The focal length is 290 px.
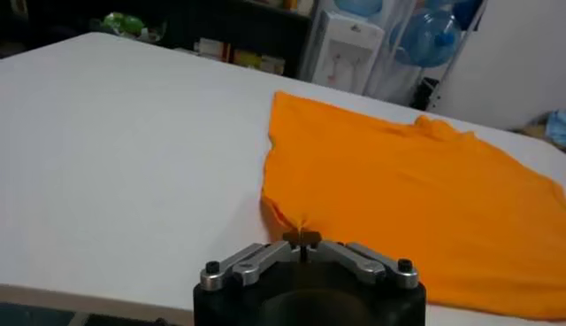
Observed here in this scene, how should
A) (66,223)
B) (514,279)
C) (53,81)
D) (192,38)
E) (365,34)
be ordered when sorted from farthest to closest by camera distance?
(192,38)
(365,34)
(53,81)
(514,279)
(66,223)

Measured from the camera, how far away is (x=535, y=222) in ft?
1.359

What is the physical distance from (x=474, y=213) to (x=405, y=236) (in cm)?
14.3

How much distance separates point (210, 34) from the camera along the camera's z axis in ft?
5.769

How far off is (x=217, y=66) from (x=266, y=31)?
1241 mm

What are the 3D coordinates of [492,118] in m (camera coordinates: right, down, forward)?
(1.513, -0.337, 2.100)

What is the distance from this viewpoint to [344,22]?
4.620ft

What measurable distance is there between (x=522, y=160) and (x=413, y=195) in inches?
16.12

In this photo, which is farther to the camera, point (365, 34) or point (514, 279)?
point (365, 34)

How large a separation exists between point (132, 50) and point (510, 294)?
0.742 m

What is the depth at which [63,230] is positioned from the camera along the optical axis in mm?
243

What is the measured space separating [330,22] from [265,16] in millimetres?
480

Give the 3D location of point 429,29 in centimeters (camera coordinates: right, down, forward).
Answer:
(71.4, -66.4, 142.3)

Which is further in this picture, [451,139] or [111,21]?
[111,21]

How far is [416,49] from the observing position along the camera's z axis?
1.470m

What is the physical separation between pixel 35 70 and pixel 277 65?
1.439 m

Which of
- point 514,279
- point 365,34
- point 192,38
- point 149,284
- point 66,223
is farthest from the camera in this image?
point 192,38

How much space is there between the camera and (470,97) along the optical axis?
2020 millimetres

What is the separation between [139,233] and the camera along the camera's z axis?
10.18 inches

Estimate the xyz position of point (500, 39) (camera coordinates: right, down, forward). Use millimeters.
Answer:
(1355, -785, 1810)

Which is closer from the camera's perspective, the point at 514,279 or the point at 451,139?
the point at 514,279

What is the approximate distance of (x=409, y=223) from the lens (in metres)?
0.350

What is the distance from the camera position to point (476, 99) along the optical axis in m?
2.027
